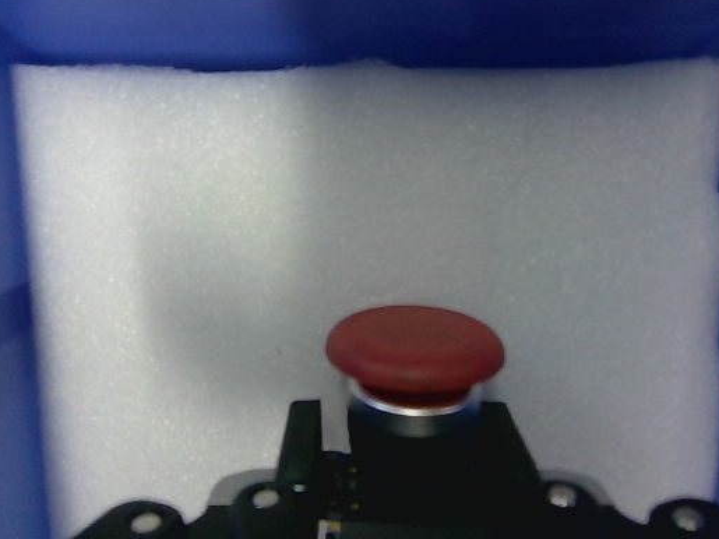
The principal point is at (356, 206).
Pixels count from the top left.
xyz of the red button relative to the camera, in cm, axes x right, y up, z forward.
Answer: (1.2, -3.0, 13.1)
